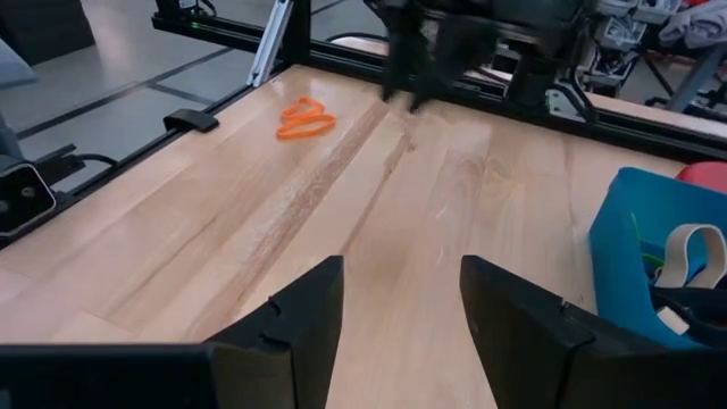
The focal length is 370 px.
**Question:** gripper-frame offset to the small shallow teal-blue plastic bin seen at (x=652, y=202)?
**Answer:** Right by 252 mm, then down by 58 mm, then forward by 218 mm.

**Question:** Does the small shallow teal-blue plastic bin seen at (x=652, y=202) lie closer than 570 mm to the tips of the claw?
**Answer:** Yes.

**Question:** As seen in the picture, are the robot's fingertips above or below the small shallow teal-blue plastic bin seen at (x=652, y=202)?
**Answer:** Below.

